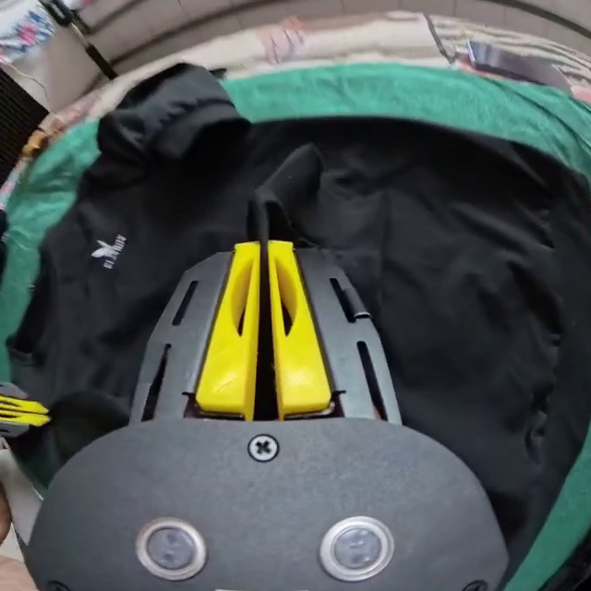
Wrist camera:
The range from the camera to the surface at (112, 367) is 23.7 cm.
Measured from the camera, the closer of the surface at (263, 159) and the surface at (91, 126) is the surface at (263, 159).
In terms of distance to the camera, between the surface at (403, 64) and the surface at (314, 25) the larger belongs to the surface at (314, 25).
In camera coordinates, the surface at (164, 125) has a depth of 24.5 cm.
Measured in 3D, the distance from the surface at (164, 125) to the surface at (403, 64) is 32.6 cm.
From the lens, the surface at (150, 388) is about 6.2 cm away.
